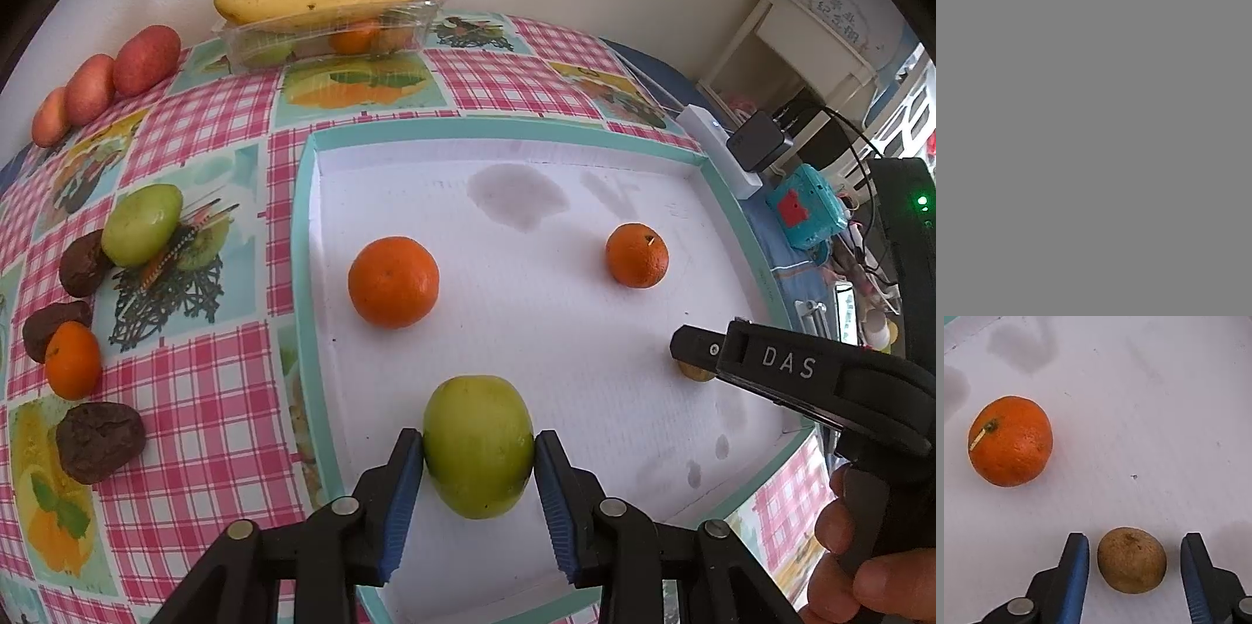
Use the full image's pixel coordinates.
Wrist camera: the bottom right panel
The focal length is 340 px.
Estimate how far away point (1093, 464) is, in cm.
13.2
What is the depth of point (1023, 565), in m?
0.127
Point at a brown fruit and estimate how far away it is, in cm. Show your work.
Pixel: (1132, 559)
Edges: (1097, 560), (1167, 560)
Apparent size = 1167 - 1097 = 70 px
Physical size: about 2.4 cm
Depth = focal length * physical size / apparent size = 340 * 2.4 / 70 = 11.7 cm
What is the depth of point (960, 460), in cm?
14.2
